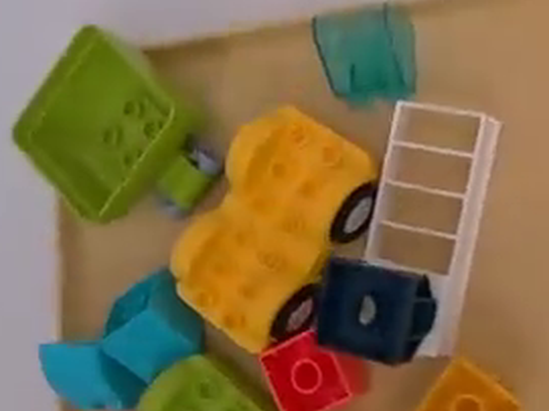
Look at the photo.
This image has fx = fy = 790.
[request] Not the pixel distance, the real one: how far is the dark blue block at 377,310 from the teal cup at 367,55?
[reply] approx. 4.3 inches
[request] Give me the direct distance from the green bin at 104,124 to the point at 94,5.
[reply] approx. 3.6 inches
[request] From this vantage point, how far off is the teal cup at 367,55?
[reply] approx. 12.9 inches
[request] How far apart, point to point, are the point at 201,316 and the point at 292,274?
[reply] approx. 2.6 inches
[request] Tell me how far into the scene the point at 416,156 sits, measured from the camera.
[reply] approx. 12.8 inches
